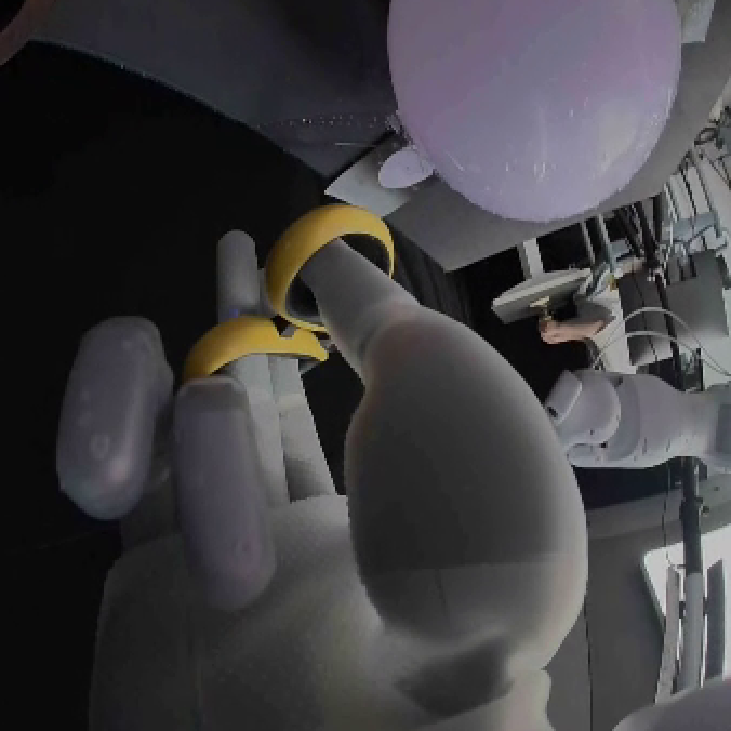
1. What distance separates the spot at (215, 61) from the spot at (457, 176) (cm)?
18.7 cm.
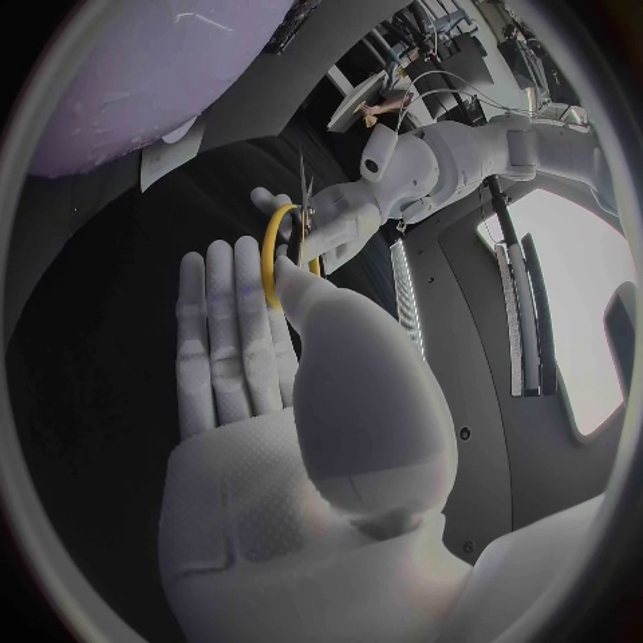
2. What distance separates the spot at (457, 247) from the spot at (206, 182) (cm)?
246.6 cm.
